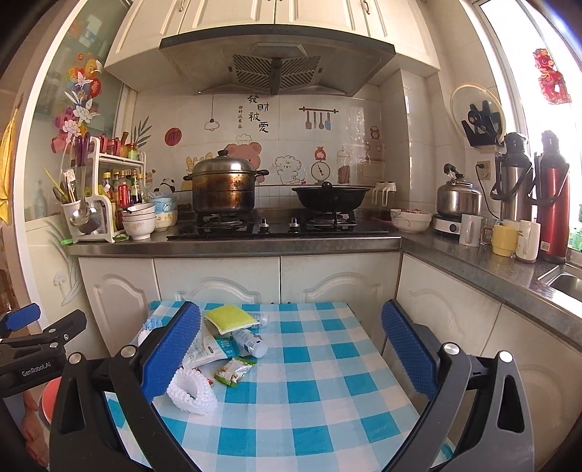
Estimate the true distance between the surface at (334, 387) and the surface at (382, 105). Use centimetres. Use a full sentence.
In the real scene, the surface at (334, 387) and the surface at (382, 105) are separated by 133.3 cm, point to point.

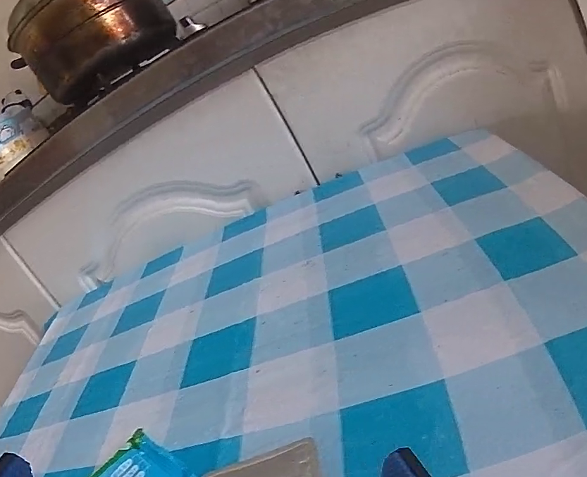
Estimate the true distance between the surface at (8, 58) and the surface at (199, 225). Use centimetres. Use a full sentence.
In the real scene, the surface at (8, 58) and the surface at (199, 225) are separated by 81.1 cm, point to point.

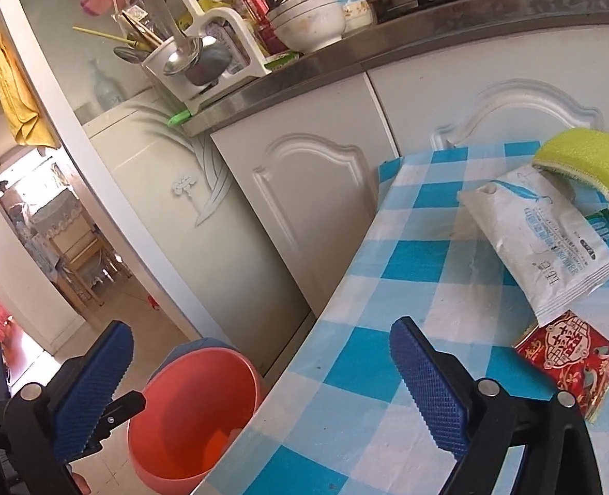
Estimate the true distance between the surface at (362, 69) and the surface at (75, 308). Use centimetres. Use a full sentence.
In the real scene, the surface at (362, 69) and the surface at (75, 308) are separated by 271.9 cm, point to point.

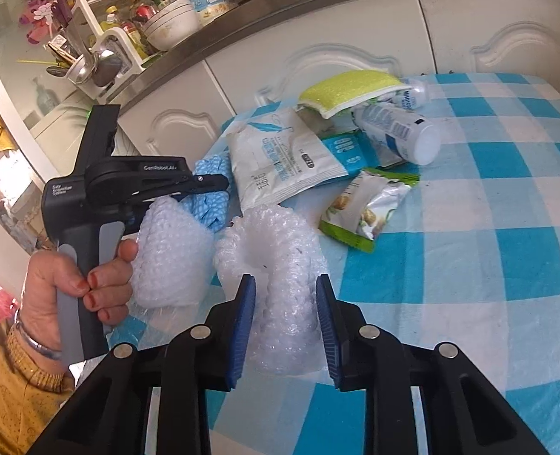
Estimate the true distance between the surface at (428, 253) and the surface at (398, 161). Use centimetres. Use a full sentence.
In the real scene, the surface at (428, 253) and the surface at (398, 161) are separated by 9.8 cm, point to point.

